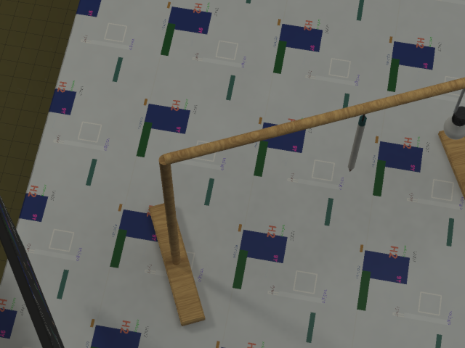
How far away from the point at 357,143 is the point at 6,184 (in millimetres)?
1071

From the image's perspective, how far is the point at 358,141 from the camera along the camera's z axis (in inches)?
47.11

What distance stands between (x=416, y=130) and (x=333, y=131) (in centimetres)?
11.0

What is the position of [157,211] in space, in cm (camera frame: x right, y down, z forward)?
(-9.5, 4.7, 140.1)

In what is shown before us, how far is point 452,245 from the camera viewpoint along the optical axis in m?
1.398

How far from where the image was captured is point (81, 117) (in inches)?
57.83

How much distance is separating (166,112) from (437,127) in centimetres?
35.8

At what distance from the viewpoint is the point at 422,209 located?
1.417 meters

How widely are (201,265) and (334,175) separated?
21.1cm

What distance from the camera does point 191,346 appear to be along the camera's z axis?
1342mm

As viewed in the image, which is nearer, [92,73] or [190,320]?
[190,320]

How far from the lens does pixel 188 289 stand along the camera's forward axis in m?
1.359

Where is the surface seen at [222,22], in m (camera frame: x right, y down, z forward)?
(-0.014, -0.209, 1.530)

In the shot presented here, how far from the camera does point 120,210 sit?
141.4 centimetres

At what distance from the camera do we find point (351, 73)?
1499 millimetres

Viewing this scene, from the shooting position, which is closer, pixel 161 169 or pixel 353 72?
pixel 161 169
